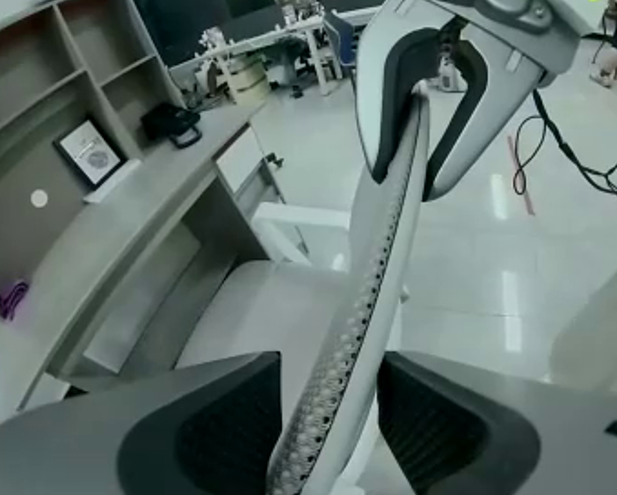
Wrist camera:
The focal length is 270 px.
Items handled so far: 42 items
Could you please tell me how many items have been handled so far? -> So far, 42 items have been handled.
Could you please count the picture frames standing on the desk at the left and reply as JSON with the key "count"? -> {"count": 1}
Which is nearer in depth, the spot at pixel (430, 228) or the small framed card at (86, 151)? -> the small framed card at (86, 151)
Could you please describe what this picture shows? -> A robot's wrist camera looks over an office-like room with a grey desk, shelves and a shiny pale floor, while grippers hold a long, light-coloured object with a row of small holes along it.
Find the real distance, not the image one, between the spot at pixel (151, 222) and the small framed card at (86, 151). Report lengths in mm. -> 459 mm
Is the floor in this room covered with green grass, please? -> No, the floor is smooth, pale and shiny.
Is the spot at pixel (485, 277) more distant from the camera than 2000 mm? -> nope
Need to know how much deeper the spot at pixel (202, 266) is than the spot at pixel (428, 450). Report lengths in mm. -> 992 mm
